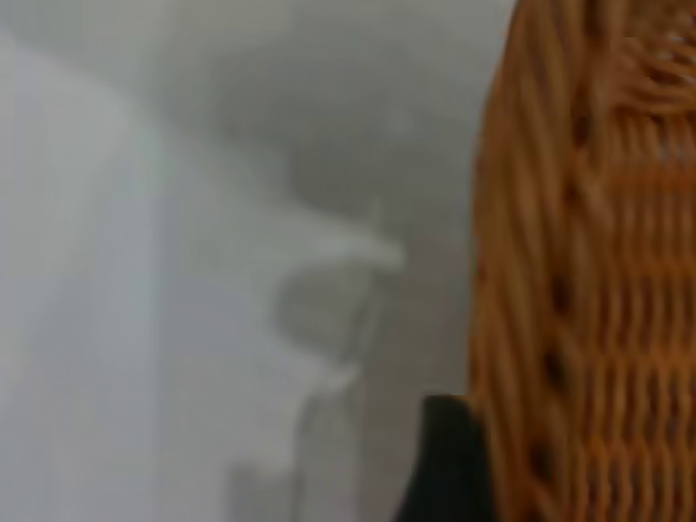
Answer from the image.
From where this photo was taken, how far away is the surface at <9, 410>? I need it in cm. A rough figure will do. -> 27 cm.
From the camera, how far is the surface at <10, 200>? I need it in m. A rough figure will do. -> 0.28 m.
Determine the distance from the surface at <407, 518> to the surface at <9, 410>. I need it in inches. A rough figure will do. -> 9 in.
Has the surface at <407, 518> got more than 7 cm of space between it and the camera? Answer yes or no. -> Yes.
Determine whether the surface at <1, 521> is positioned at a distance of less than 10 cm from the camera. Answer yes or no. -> No.
